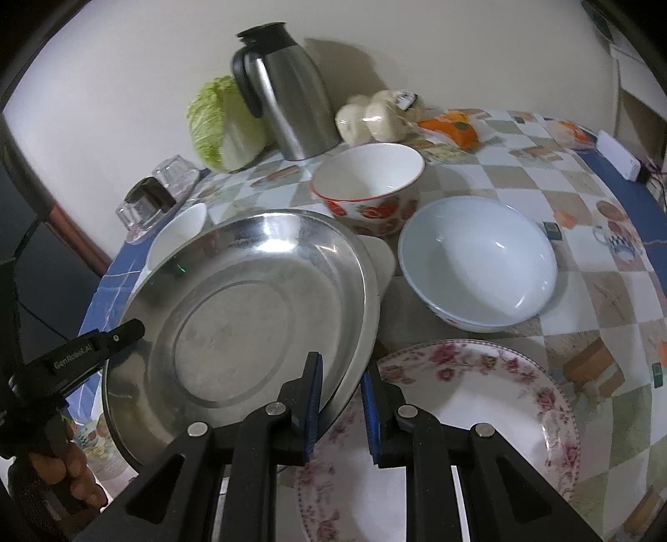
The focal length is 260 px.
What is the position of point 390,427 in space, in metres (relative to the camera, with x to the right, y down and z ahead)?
(0.017, 0.043, 0.073)

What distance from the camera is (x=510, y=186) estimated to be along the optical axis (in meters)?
0.238

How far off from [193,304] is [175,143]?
24.31 inches

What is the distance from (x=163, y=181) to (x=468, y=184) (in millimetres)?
669

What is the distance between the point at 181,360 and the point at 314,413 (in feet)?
0.495

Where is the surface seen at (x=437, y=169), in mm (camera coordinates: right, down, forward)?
(130, -163, 289)

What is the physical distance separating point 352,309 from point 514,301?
120 millimetres

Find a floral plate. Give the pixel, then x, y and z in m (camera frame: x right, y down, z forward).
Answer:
(467, 421), at (0.084, 0.082, 0.135)

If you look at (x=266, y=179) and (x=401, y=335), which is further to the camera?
(x=266, y=179)

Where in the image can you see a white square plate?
(382,267)

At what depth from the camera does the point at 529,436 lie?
0.112 m

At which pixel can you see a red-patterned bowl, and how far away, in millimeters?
(367, 184), 283 millimeters

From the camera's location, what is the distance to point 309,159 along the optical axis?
406 millimetres

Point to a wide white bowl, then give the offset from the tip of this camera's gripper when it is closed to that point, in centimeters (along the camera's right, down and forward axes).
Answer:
(480, 259), offset (11.4, -6.5, 5.5)

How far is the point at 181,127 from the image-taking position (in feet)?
1.552

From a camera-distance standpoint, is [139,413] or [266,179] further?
[266,179]

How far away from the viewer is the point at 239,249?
221 mm

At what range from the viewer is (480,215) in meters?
0.176

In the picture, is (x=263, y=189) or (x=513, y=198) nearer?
(x=513, y=198)

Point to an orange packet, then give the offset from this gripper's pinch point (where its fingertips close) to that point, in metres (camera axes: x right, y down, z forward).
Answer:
(455,129), offset (0.167, -0.272, 0.155)

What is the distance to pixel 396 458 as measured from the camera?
0.064m

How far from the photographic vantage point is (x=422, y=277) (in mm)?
171
